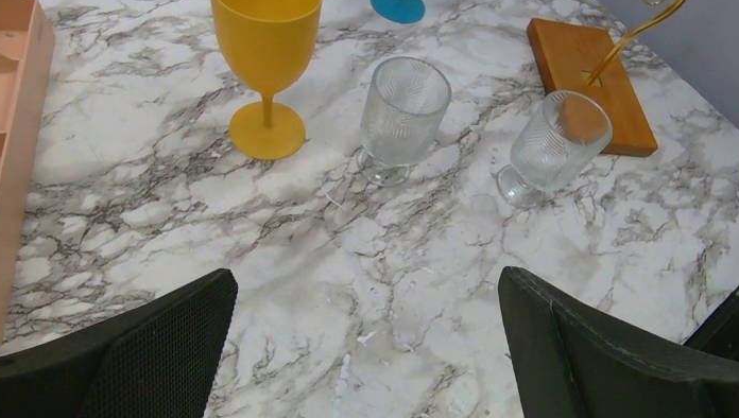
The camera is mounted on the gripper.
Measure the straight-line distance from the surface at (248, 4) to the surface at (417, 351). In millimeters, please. approximately 314 mm
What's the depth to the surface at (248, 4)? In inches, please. approximately 14.6 in
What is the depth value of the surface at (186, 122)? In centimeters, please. approximately 45.9 cm
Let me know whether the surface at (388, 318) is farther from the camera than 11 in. yes
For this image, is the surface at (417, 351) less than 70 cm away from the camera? yes
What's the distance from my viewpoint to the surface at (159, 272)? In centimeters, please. approximately 38.1 cm
